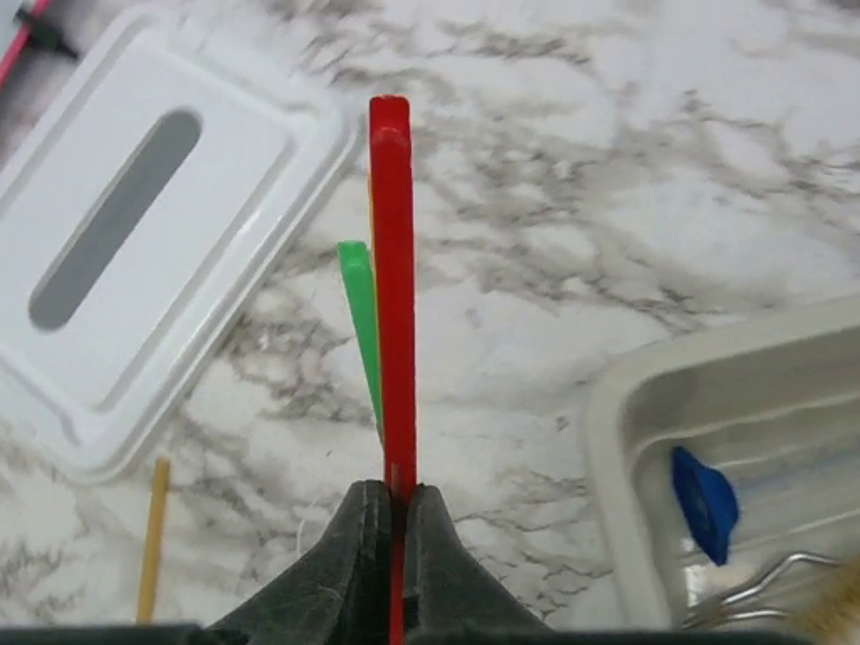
Operator: After a quarter turn clockwise, is the blue cap at (704, 491) above or below the white lid?
Robot: Below
Operator: If this shot were displayed unmirrored, unlike a selfie preview, is the white lid on the right or left of the blue cap at (704, 491)?
Robot: Left
Operator: Sweeping a ruler's edge bottom-to-top across the picture, which object does it meet first, the blue cap at (704, 491) or the white lid?
Robot: The blue cap
Operator: At the same distance, could all of the white lid be captured in a frame sized to just contain the blue cap at (704, 491)?
Robot: No
Operator: Is it a mistake to try to cover the white lid with a cloth cut exactly to the outline of the blue cap at (704, 491)?
Robot: Yes
